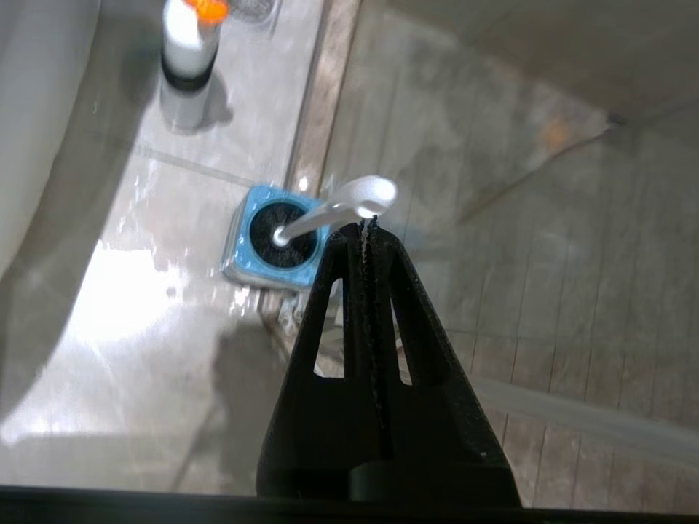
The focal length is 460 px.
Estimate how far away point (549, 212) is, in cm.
84.6
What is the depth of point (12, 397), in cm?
59.5
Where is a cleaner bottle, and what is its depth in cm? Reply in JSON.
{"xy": [178, 110], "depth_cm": 62.1}
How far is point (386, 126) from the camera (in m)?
0.76
